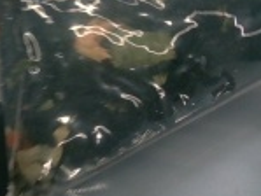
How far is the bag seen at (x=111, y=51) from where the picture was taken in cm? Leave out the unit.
10.4
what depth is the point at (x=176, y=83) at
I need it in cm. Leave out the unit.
10.2
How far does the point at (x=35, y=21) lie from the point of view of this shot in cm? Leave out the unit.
11.1
